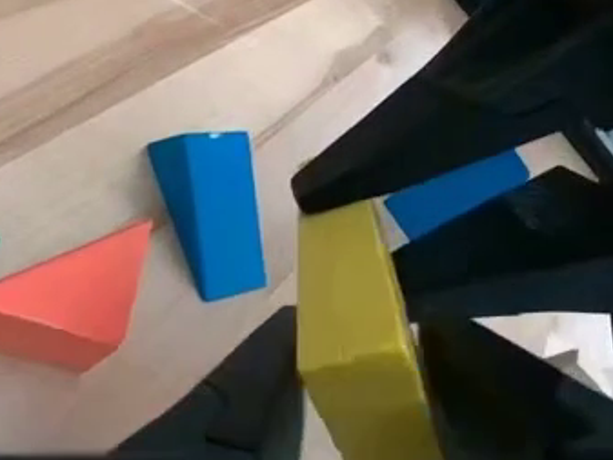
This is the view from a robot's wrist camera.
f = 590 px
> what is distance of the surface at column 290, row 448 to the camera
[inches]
The depth is 3.3 in.
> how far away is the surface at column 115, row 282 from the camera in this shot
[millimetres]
Around 161 mm.
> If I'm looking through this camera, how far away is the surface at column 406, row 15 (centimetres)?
Estimated at 40.7 cm.
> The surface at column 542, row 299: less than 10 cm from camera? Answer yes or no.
No
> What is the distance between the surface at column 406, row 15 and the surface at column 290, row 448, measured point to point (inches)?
Just about 14.8 in.
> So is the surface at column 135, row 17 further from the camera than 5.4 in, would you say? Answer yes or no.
Yes
